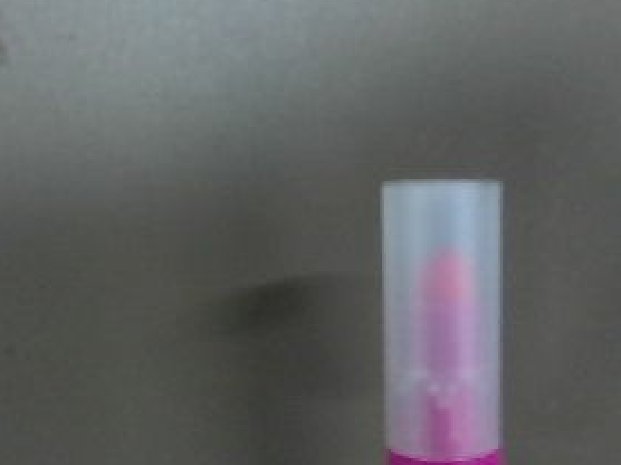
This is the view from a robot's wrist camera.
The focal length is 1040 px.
Less than 10 inches between the lens and point (x=41, y=251)?
a: No
b: Yes
-> b
What's the length of the vector from point (x=349, y=222) to point (x=41, y=251)?
a: 3.1 inches
b: 7.1 inches
c: 2.0 inches
d: 4.7 inches
-> c
Range to point (x=190, y=396)?
a: 13.0 inches
b: 6.8 inches
-> b
